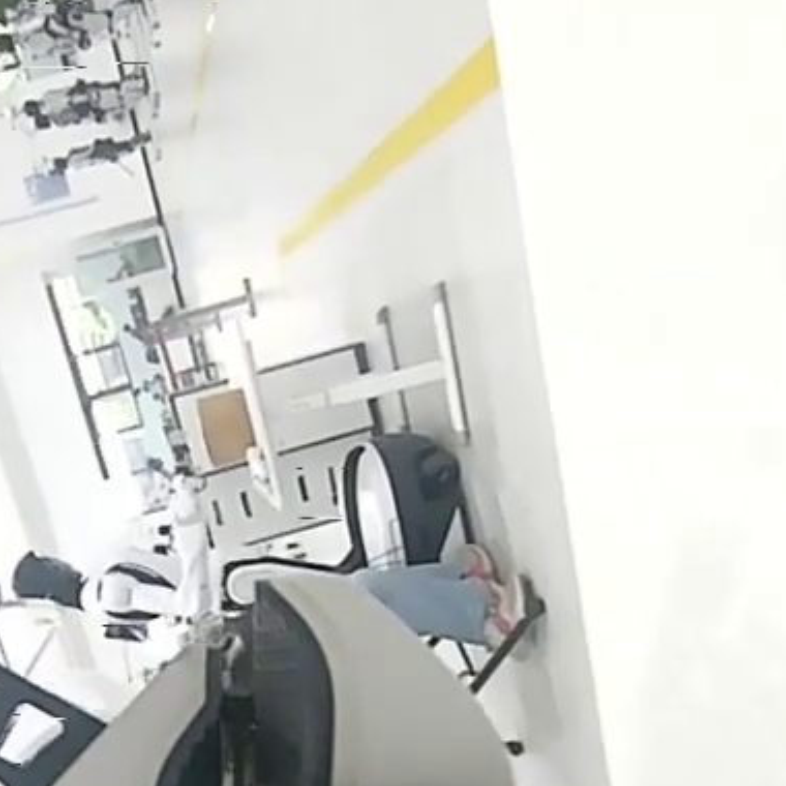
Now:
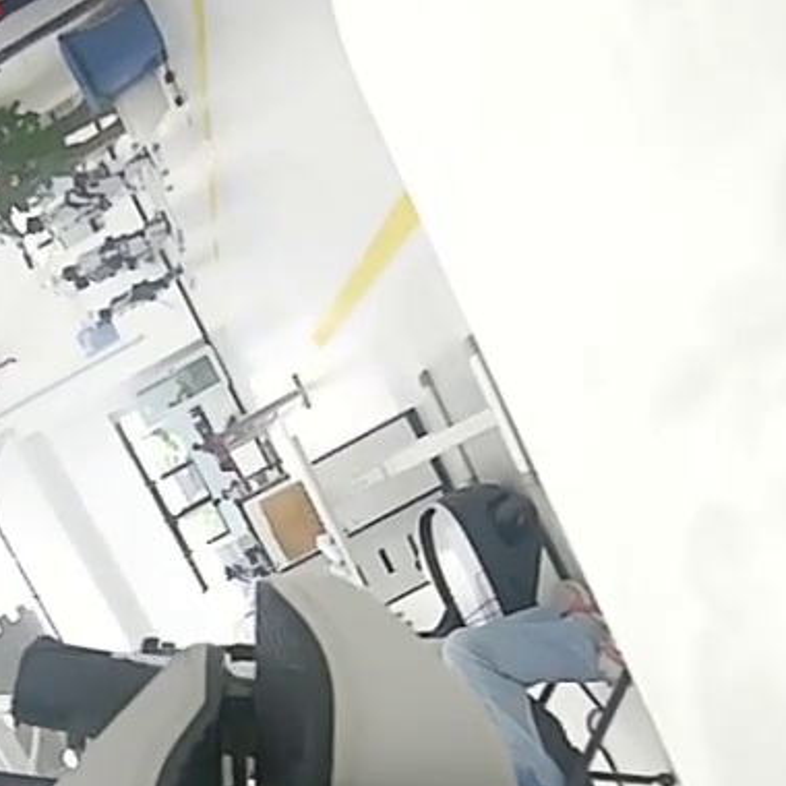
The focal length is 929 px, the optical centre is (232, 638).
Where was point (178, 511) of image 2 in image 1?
[95, 393]
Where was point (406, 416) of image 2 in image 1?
[353, 349]
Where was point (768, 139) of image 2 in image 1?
out of view
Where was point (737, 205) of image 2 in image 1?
out of view
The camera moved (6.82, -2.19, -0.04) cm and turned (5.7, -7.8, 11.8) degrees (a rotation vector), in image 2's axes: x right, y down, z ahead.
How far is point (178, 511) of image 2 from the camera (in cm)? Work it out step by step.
Match in image 1: (95, 393)
Lens distortion: small
Without the rotation = (95, 393) rotated by (-5.7, 7.8, -11.8) degrees = (187, 511)
Parallax in x = 187 - 178 = 9 px, too small to triangulate
Depth ≈ 628.4 cm
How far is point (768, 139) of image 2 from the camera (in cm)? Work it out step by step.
Match in image 1: out of view, so can't triangulate
Depth ≈ 25.0 cm
